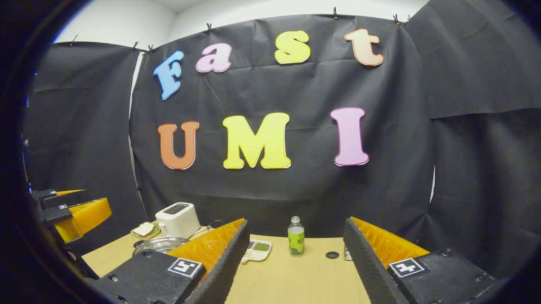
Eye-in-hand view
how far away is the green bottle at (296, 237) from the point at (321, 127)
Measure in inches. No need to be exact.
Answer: 23 in
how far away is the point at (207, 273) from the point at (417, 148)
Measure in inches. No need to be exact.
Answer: 39 in
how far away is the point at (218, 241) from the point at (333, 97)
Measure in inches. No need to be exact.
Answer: 35 in
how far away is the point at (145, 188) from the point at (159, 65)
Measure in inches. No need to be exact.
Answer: 40 in
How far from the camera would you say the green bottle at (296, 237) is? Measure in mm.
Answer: 609 mm
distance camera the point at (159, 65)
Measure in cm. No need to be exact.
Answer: 106 cm
